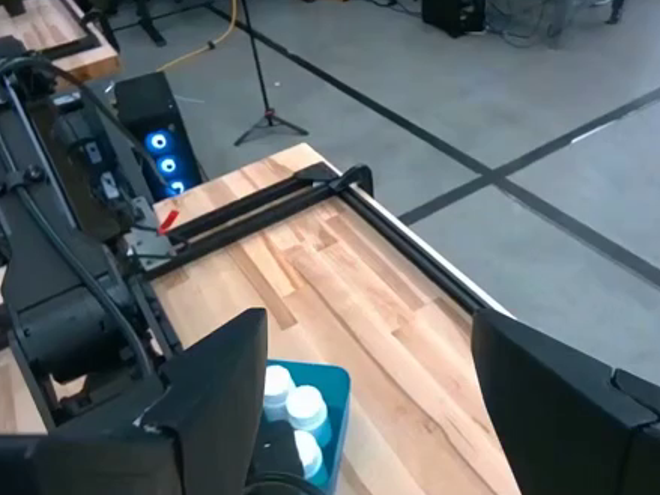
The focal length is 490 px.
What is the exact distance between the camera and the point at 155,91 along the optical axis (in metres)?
2.13

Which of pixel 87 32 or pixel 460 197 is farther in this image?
pixel 460 197

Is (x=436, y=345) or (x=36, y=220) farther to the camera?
(x=436, y=345)

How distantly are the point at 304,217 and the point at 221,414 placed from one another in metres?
0.74

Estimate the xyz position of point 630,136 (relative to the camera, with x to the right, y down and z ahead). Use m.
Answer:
(1.472, -0.545, 2.372)

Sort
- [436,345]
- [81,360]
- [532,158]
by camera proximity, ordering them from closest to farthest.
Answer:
1. [81,360]
2. [436,345]
3. [532,158]

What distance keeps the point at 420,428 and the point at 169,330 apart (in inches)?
12.83

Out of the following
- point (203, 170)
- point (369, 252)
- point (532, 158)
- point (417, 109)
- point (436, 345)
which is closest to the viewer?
point (436, 345)

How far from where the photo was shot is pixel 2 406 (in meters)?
0.60

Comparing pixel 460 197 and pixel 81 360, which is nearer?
pixel 81 360

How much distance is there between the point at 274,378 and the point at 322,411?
0.201 feet

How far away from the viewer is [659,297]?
1658 millimetres

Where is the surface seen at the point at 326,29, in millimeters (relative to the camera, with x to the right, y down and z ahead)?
(-24, -1751, 3941)

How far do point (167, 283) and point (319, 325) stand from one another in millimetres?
250

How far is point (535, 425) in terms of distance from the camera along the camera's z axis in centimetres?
8.1

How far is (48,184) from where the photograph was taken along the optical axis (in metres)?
0.31

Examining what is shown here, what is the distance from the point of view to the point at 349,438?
0.52m

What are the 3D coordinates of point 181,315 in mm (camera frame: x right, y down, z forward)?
(-207, 94, 682)

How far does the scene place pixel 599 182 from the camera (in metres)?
2.14

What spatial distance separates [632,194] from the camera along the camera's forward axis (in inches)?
81.02

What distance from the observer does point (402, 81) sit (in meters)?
3.09

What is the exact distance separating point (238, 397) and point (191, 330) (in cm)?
60.9

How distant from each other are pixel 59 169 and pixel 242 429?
1.016ft
